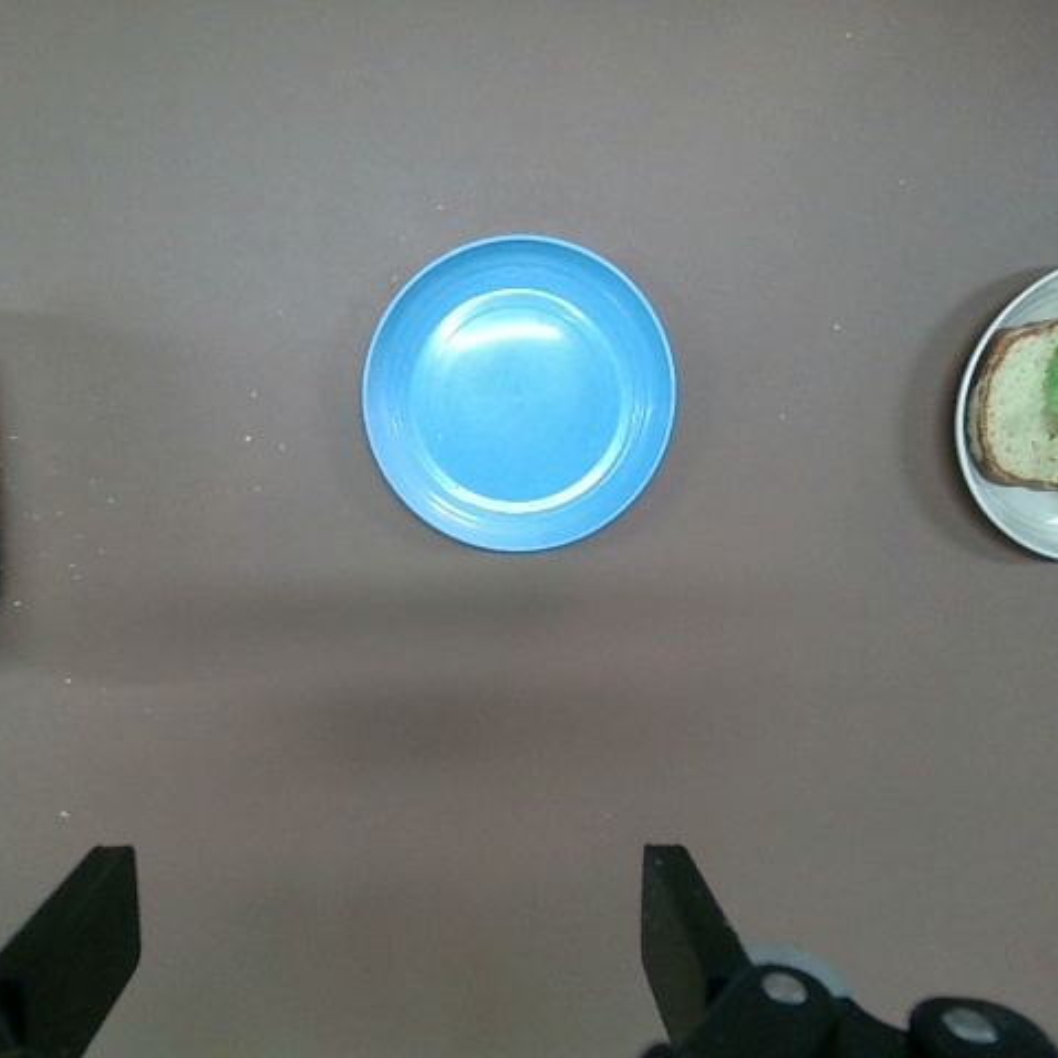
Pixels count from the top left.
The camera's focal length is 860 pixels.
Query: Planning a pinch grasp: is the blue plate narrower than the 8.2cm finger gap?
1. No
2. Yes
Result: 1
